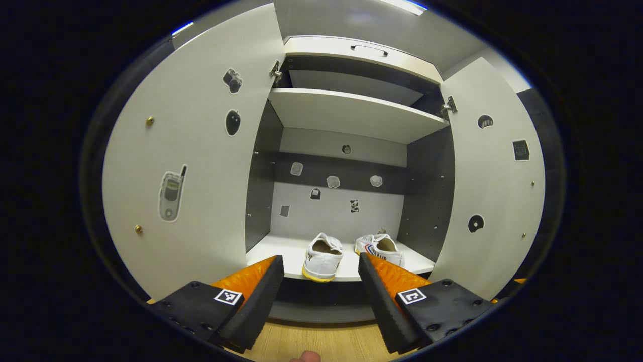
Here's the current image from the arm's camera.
Need the closer of point (x=210, y=262) and point (x=299, y=137) to the camera.
point (x=210, y=262)
Please compare point (x=437, y=198) and point (x=227, y=223) and say which is nearer to the camera.
point (x=227, y=223)
Can you tell me which is farther away, point (x=324, y=258) or point (x=396, y=168)?
point (x=396, y=168)
